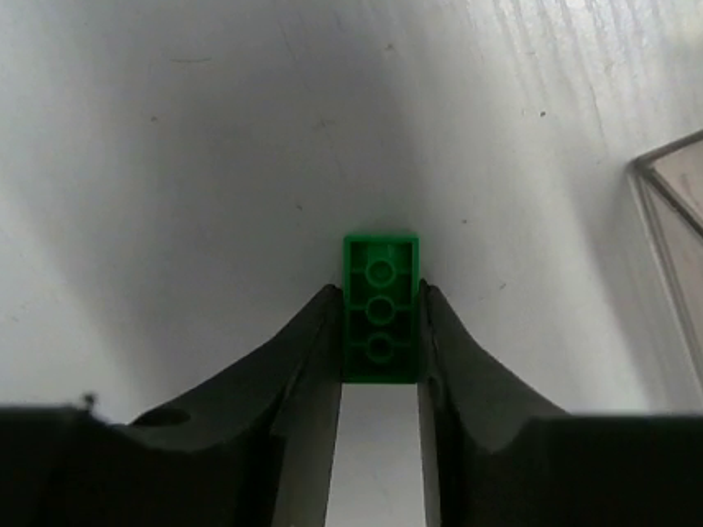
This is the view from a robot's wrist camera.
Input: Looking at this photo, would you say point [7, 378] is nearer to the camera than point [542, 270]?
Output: no
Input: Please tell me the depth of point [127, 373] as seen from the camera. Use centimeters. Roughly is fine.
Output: 16 centimetres
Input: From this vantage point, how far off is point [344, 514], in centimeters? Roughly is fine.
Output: 19 centimetres
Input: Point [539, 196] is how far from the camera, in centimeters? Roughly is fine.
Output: 14 centimetres
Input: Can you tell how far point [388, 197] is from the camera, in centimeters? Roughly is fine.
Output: 14 centimetres
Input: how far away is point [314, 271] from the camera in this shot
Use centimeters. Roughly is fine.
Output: 15 centimetres
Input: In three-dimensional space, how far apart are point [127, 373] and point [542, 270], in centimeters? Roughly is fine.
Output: 10 centimetres
